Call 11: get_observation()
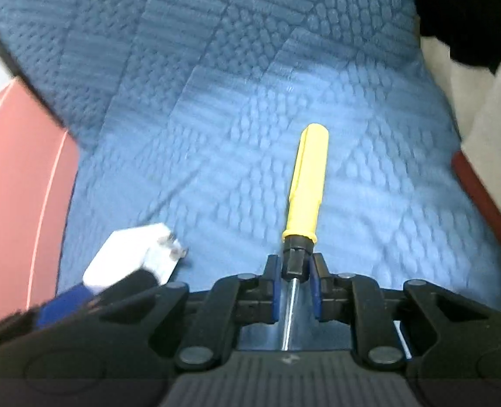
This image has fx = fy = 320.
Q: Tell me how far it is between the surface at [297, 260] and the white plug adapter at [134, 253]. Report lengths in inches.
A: 4.1
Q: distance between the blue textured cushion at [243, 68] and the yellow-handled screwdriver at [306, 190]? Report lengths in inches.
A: 5.7
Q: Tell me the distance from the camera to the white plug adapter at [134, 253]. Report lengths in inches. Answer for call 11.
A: 7.5
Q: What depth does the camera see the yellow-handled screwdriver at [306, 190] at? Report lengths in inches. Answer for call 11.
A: 7.1
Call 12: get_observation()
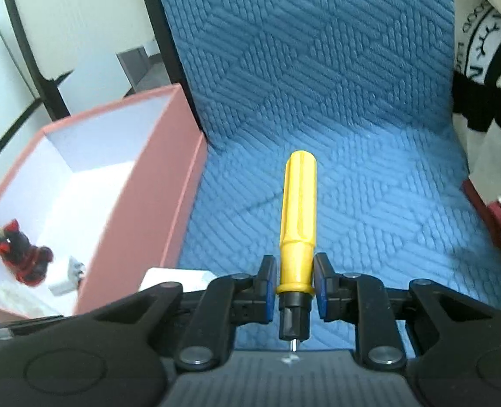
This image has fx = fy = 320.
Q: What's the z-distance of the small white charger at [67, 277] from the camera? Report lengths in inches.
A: 14.3
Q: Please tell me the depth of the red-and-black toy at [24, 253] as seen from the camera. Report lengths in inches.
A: 15.2
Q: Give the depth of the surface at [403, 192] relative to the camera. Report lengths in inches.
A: 13.4
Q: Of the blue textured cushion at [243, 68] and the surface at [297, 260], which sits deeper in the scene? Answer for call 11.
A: blue textured cushion at [243, 68]
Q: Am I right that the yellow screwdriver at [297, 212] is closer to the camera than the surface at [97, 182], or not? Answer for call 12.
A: Yes.
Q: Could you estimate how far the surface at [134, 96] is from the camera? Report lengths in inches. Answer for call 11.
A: 11.2
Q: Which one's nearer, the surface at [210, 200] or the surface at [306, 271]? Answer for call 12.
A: surface at [306, 271]
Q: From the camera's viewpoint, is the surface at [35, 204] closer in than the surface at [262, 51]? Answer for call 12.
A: No.
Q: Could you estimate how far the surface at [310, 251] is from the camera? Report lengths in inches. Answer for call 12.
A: 5.9
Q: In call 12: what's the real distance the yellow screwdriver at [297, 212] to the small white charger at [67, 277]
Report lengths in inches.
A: 13.4
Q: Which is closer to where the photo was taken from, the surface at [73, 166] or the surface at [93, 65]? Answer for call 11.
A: surface at [93, 65]
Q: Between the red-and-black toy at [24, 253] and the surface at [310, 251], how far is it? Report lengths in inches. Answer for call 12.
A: 17.2
